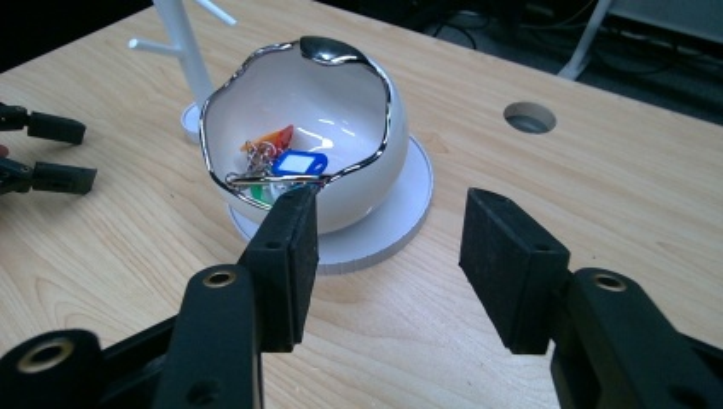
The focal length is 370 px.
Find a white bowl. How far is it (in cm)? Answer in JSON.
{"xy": [307, 84], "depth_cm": 27.8}
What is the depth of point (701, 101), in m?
1.407
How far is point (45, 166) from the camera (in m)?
0.284
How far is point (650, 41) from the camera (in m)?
1.642
